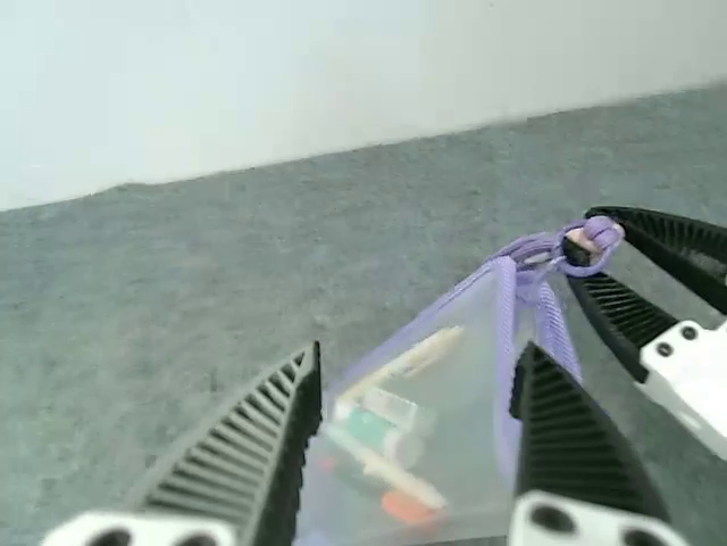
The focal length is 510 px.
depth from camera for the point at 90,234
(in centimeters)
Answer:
Around 49.9 centimeters.
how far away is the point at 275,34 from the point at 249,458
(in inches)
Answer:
They're about 18.2 inches apart.
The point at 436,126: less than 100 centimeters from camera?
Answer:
yes
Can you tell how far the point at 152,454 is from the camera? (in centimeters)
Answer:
It's roughly 37.1 centimeters from the lens.
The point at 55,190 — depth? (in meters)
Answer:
I'd estimate 0.528 meters.
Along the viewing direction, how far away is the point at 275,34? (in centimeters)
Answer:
I'd say 47.3 centimeters.
